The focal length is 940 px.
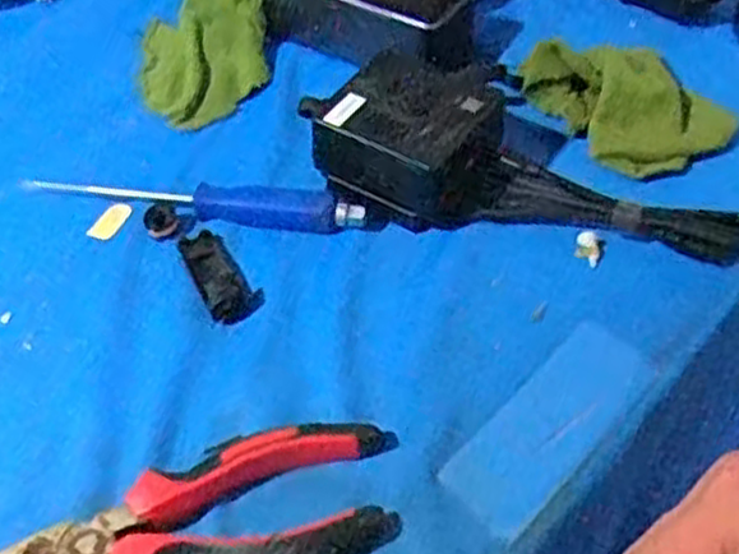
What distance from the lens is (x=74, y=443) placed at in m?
0.405

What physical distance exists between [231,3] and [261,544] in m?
0.372

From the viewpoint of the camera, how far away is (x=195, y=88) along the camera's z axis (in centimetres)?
55.1

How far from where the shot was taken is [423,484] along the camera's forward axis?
1.267 ft

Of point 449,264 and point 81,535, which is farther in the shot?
point 449,264

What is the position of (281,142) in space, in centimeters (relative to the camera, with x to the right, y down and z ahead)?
(-4.7, -7.2, 50.0)

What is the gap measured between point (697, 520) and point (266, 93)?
0.346 meters

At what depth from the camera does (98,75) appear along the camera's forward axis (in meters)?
0.574

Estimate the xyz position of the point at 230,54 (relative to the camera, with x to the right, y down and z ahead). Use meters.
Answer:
(-0.085, -0.136, 0.569)

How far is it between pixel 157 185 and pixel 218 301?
0.086 m

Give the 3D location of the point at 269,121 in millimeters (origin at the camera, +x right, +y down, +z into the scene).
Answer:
(-55, -86, 515)

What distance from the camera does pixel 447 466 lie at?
15.57 inches

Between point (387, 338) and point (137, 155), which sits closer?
point (387, 338)

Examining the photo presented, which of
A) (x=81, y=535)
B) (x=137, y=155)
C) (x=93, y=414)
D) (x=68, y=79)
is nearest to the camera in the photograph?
(x=81, y=535)

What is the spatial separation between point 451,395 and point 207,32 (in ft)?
0.974

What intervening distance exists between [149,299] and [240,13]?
23.1cm

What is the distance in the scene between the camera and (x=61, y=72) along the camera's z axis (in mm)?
580

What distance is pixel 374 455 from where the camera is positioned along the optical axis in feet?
1.290

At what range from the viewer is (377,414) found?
0.415 meters

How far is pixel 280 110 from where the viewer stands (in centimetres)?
52.3

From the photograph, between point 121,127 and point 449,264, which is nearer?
point 449,264

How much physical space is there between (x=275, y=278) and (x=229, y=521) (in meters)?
0.129

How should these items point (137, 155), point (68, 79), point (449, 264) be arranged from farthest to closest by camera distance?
point (68, 79) → point (137, 155) → point (449, 264)
